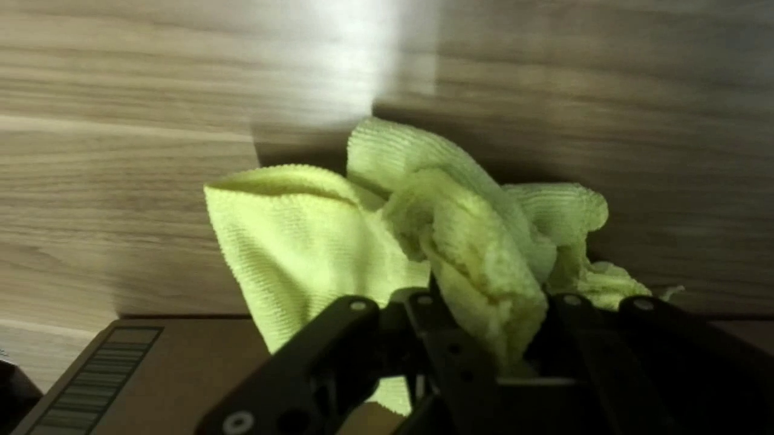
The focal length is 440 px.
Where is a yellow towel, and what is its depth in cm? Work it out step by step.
Pixel: (329, 236)
Endpoints: (212, 224), (587, 259)
Size in pixels = √((587 - 212)² + (259 - 224)²) = 377 px
True size ≈ 14.0 cm
Distance = focal length × true size / size in pixels = 440 × 14.0 / 377 = 16.3 cm
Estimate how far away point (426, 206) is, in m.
0.139
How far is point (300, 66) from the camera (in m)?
0.161
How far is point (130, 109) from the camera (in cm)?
18.6
